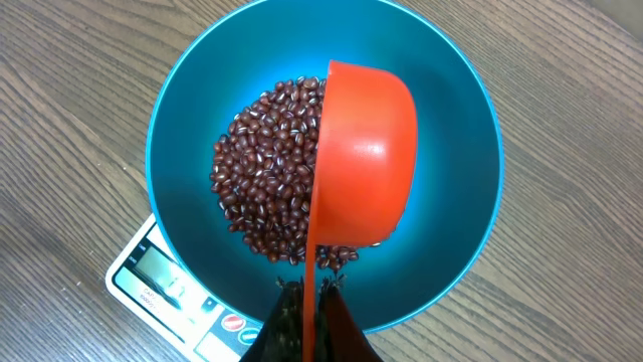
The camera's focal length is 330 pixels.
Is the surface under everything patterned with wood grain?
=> Yes, it is.
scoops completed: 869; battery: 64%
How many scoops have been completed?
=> 869 scoops
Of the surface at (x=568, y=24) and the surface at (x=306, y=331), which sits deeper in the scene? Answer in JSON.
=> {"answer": "surface at (x=568, y=24)"}
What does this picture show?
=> A blue bowl holding small dark brown beans sits on a white digital scale on a wood-grain surface, with a red scoop held over the bowl.
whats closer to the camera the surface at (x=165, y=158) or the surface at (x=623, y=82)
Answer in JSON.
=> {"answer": "surface at (x=165, y=158)"}
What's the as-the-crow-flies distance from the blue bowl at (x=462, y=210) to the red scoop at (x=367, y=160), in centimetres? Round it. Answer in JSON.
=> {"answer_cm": 9}
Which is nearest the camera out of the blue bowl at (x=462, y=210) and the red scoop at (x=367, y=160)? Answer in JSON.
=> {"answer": "red scoop"}
